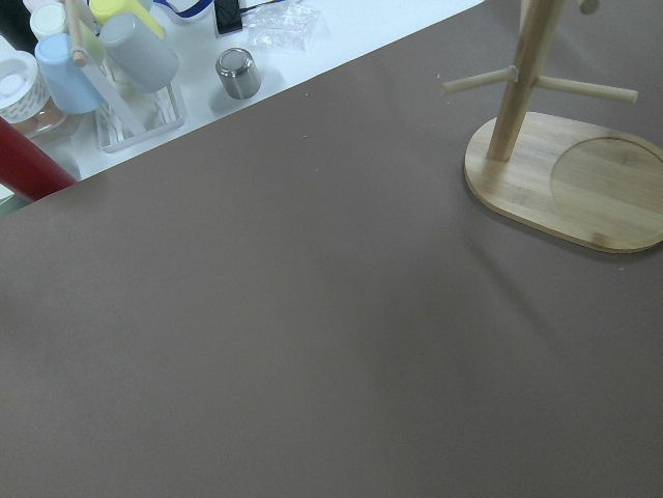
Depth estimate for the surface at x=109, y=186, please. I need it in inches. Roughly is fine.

23

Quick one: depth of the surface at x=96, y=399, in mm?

484

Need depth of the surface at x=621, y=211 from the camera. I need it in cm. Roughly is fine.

48

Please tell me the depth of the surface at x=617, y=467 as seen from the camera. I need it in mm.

400

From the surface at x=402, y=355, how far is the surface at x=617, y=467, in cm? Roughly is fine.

20

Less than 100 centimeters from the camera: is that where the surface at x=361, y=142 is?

Yep.

